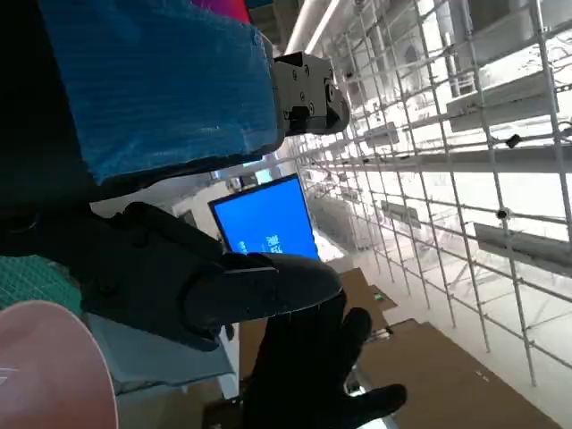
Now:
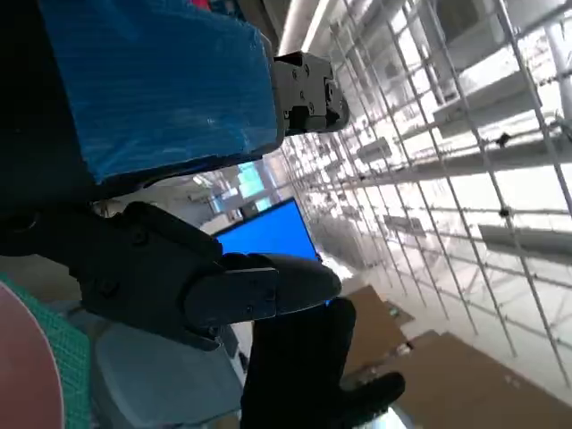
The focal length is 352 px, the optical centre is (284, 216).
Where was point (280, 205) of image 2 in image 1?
[281, 180]
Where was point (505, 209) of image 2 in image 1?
[503, 211]
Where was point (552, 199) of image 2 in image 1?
[552, 207]
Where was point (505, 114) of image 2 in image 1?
[520, 115]
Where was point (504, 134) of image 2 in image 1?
[515, 135]
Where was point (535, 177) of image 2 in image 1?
[539, 183]
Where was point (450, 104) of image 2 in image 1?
[465, 97]
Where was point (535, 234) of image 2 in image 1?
[528, 239]
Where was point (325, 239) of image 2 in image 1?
[320, 217]
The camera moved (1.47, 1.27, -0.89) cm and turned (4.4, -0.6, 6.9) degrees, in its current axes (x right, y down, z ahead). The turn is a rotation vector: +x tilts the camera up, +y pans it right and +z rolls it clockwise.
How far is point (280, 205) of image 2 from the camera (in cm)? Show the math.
In image 1: (281, 180)
Lens distortion: small
Corrected for the turn = (281, 180) rotated by (-4.4, 0.6, -6.9) degrees = (282, 207)
Parallax in x = 282 − 280 = 2 px, too small to triangulate
Depth by eye ≈ 133.3 cm
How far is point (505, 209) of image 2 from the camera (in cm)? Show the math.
In image 1: (503, 211)
Lens distortion: small
Corrected for the turn = (503, 211) rotated by (-4.4, 0.6, -6.9) degrees = (507, 211)
Parallax in x = 507 − 505 = 2 px, too small to triangulate
Depth by eye ≈ 315.0 cm
